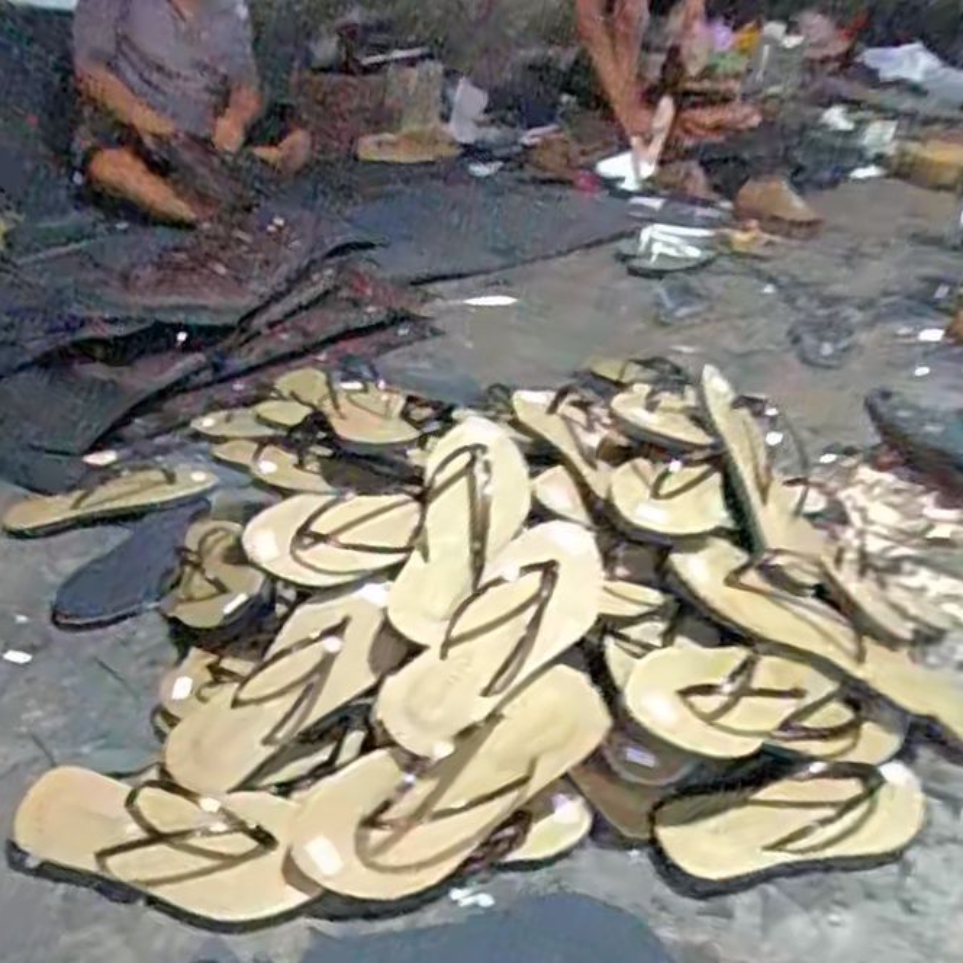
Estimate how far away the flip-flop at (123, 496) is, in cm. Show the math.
Endpoints: (1, 524), (213, 472)
Actual span ≈ 26.9 cm
Apparent span = sqrt((213 - 1)^2 + (524 - 472)^2) = 218 px
Focal length ≈ 990 px
Distance from the camera = focal length * actual span / apparent span = 990 * 26.9 / 218 = 122.2 cm
